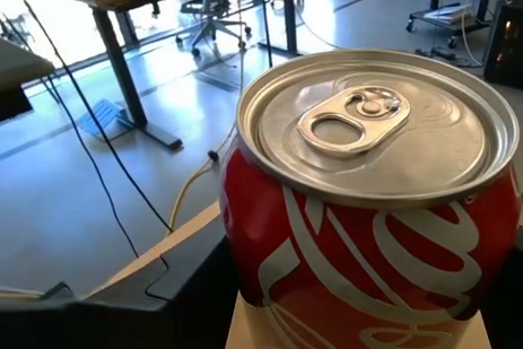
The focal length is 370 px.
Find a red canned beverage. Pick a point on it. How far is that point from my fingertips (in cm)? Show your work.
Where the fingertips would meet: at (343, 229), depth ~ 11.0 cm
Red canned beverage: at (371, 197), depth ~ 5.9 cm
Forward = object depth - fingertip depth = 5.9 - 11.0 = -5.1 cm
Right of the fingertips ~ 0.0 cm
Down from the fingertips ~ -1.4 cm
Straight-line distance = sqrt(forward**2 + right**2 + down**2) = sqrt((-5.1)**2 + 0.0**2 + (-1.4)**2) = 5.3 cm
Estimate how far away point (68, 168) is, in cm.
208.5
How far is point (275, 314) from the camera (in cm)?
7.5
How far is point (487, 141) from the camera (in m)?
0.073
